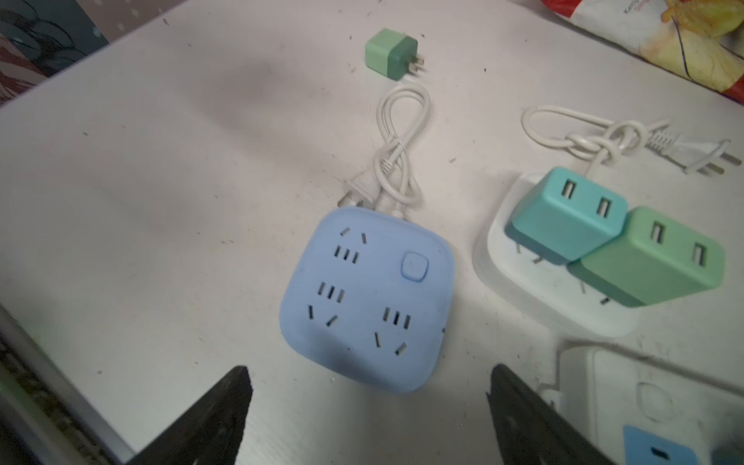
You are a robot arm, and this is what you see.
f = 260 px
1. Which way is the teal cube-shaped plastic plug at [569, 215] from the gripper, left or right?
Right.
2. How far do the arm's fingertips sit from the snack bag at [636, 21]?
Roughly 449 millimetres.
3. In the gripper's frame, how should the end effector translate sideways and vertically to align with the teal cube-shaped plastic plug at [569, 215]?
Right 104 millimetres; up 33 millimetres.
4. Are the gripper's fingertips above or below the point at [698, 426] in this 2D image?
Above.
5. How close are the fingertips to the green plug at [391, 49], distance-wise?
Roughly 294 millimetres.
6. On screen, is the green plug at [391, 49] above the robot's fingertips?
Yes.
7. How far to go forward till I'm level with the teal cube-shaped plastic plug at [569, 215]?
Roughly 60 millimetres.
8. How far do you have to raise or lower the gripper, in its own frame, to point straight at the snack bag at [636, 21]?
Up 150 millimetres.
